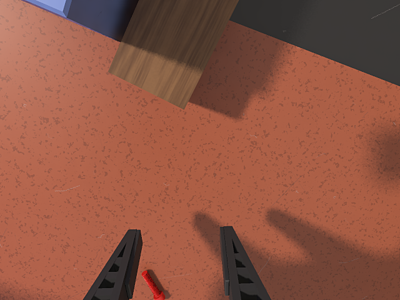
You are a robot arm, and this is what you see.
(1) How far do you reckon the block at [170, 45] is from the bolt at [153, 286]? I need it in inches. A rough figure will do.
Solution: About 5 in.
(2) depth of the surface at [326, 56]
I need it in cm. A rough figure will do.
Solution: About 16 cm.
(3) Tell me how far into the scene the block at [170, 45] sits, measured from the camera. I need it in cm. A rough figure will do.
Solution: About 11 cm.
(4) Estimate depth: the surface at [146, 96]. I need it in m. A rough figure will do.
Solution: About 0.15 m.
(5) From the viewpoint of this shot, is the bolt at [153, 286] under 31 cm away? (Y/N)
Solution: Y.
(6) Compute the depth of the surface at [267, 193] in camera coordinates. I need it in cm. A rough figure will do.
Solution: About 18 cm.
